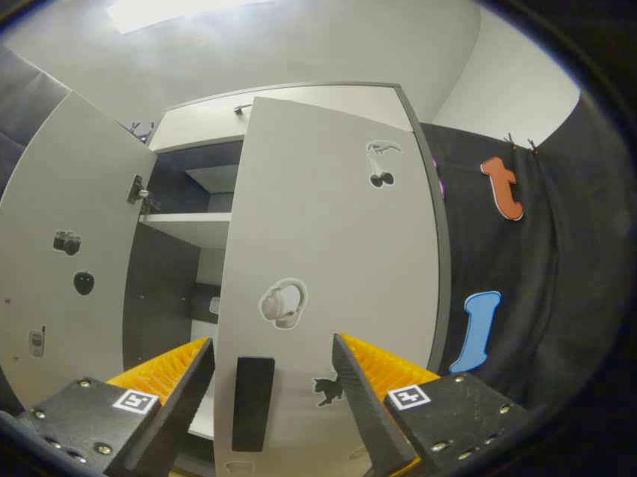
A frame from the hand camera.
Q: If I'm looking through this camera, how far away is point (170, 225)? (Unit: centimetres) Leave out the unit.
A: 40.1
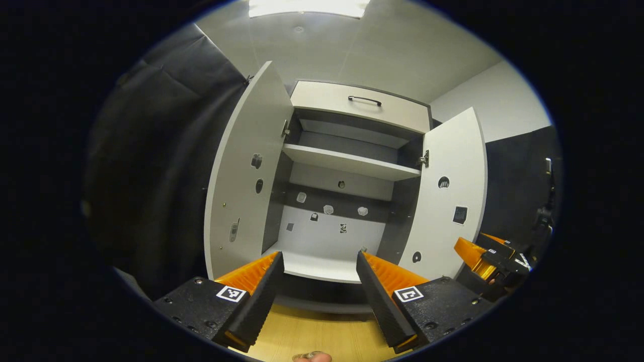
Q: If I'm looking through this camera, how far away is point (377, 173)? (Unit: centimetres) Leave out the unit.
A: 60.8
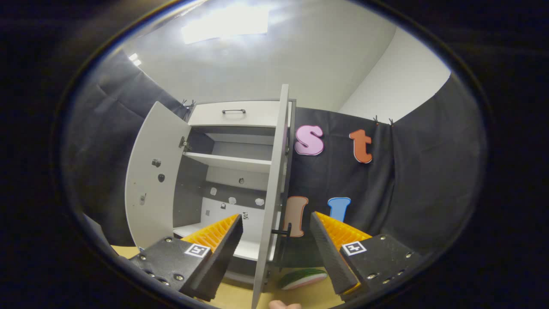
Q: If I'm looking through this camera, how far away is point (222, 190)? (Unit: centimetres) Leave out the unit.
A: 78.7
